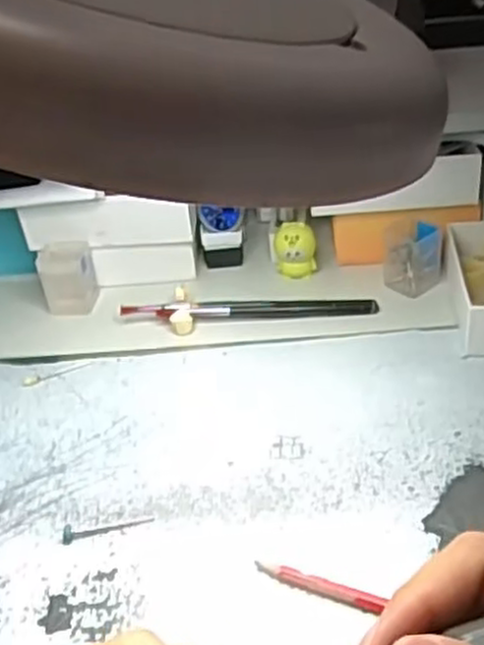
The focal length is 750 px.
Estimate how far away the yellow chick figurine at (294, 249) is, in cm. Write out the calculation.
Opposite edges: (294, 219), (294, 279)
Physical size: about 4.8 cm
Size in the image = 279 - 219 = 60 px
Distance from the camera = focal length * physical size / size in the image = 750 * 4.8 / 60 = 60.0 cm
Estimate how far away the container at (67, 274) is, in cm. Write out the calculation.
Opposite edges: (67, 241), (67, 315)
Physical size: about 5.9 cm
Size in the image = 315 - 241 = 74 px
Distance from the camera = focal length * physical size / size in the image = 750 * 5.9 / 74 = 59.8 cm
